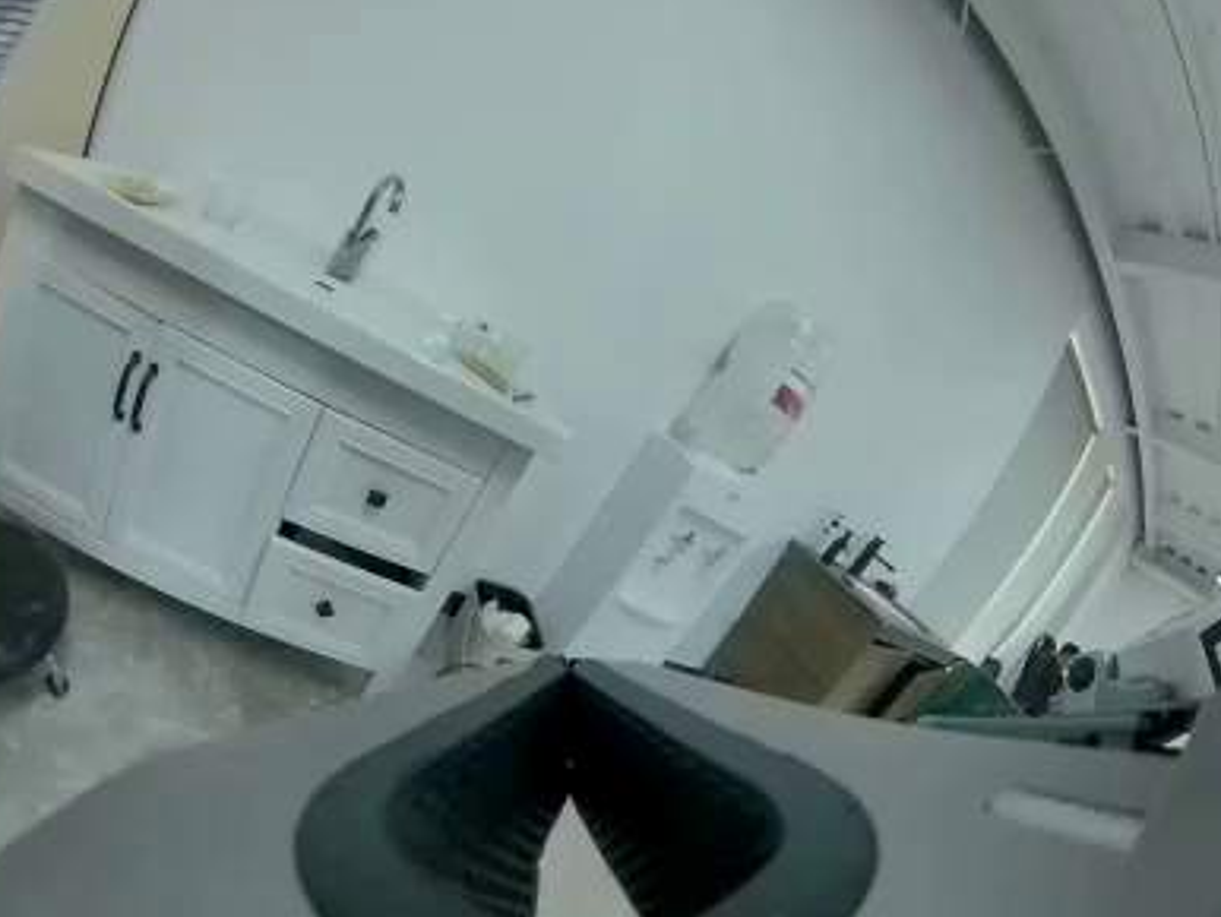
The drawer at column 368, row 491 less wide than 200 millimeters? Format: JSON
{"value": false}
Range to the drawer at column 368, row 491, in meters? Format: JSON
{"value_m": 0.759}
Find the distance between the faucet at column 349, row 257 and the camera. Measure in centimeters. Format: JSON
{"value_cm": 94.6}
